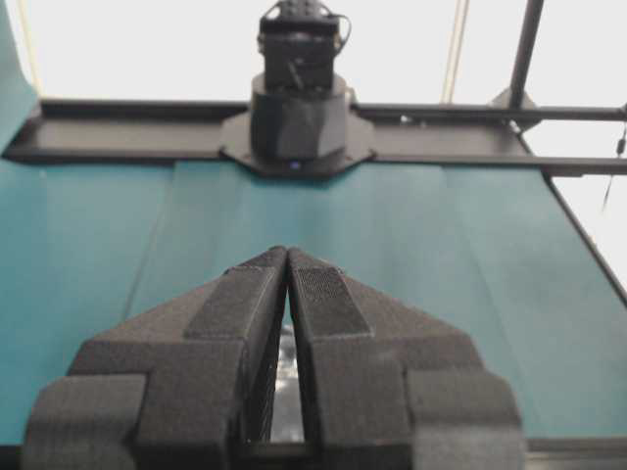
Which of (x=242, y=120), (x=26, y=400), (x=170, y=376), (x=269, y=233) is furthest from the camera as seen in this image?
(x=242, y=120)

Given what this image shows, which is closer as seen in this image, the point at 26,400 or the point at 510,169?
the point at 26,400

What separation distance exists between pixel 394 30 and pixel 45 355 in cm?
72.8

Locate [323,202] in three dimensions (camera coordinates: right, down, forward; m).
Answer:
(0.023, -0.032, 0.685)

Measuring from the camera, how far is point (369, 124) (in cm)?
84.8

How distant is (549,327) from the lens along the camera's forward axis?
519 millimetres

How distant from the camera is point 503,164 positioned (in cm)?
77.5

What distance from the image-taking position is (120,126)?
2.793 ft

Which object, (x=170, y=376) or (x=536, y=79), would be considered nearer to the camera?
(x=170, y=376)

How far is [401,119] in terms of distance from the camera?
896 millimetres

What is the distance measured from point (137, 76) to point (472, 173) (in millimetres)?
555

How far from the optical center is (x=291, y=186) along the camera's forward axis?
71.7 cm

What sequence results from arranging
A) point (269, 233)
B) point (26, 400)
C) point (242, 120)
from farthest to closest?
1. point (242, 120)
2. point (269, 233)
3. point (26, 400)

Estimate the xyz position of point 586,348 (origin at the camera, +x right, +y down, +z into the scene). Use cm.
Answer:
(22.9, 9.4, 50.1)

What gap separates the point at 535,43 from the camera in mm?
872

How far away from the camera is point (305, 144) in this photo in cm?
73.7

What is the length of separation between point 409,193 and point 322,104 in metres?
0.14

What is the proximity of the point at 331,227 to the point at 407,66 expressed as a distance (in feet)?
1.52

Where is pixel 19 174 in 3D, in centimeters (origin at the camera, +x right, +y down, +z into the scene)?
(-33.6, -6.7, 73.8)

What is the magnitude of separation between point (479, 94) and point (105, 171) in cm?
60.8

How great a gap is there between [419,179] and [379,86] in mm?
328

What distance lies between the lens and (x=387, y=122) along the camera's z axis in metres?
0.89
